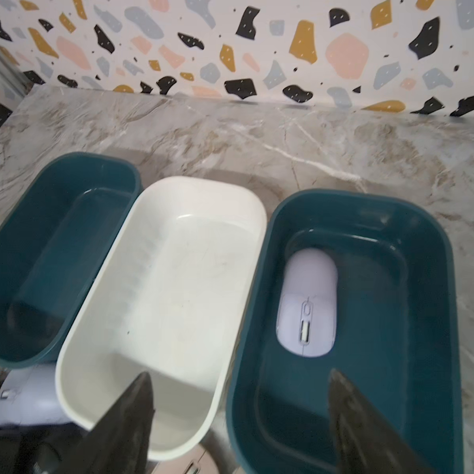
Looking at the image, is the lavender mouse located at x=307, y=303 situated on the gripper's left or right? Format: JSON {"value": "right"}
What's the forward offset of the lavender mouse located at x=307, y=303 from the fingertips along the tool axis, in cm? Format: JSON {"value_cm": 14.2}
